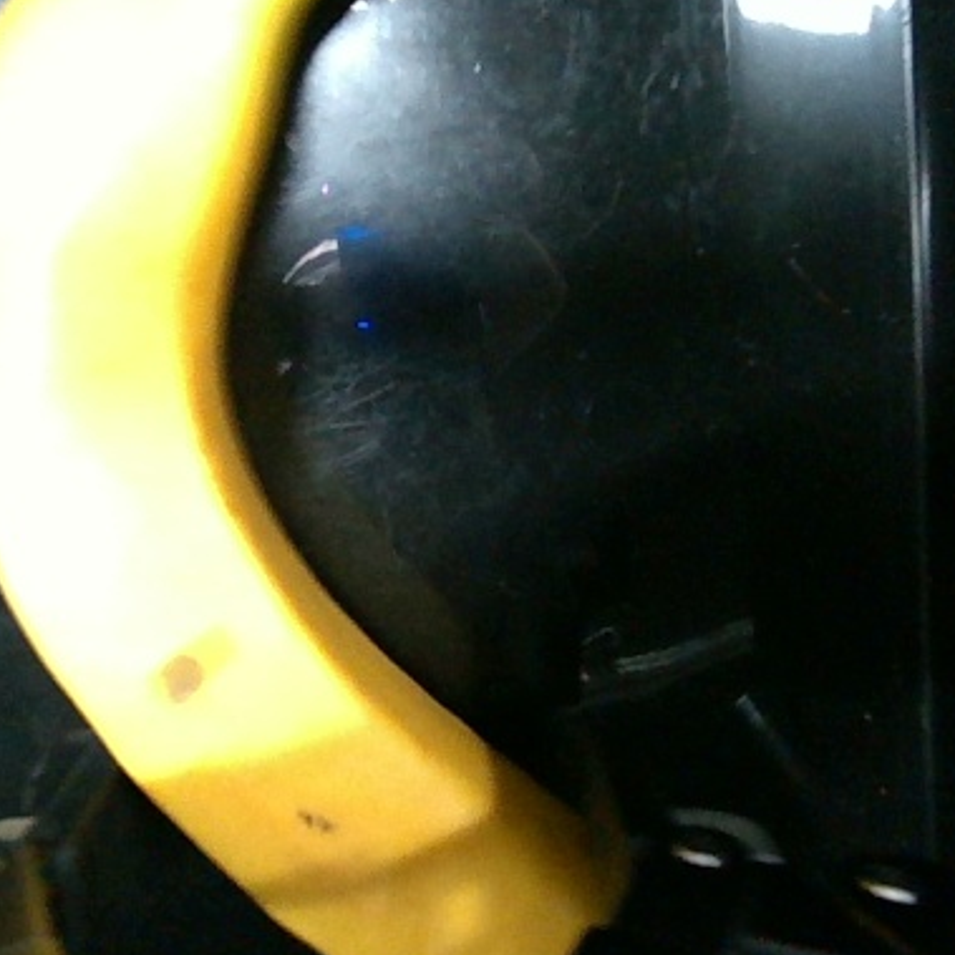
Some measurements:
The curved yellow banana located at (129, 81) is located 11 centimetres from the end effector's fingertips.
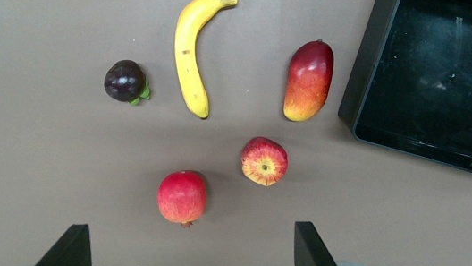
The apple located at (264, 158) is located 34 centimetres from the end effector's fingertips.
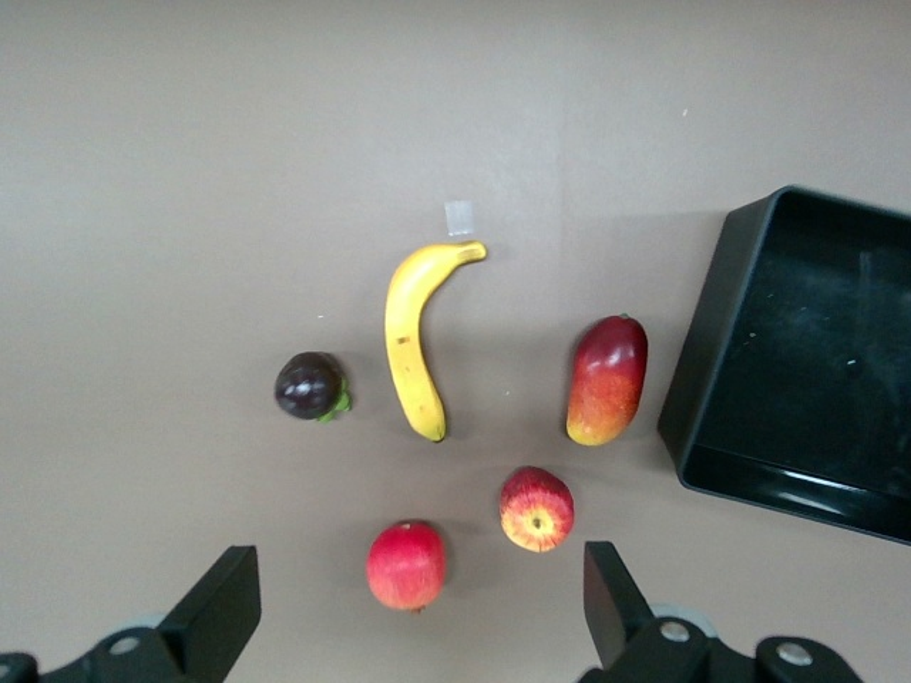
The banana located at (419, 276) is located 34 centimetres from the end effector's fingertips.
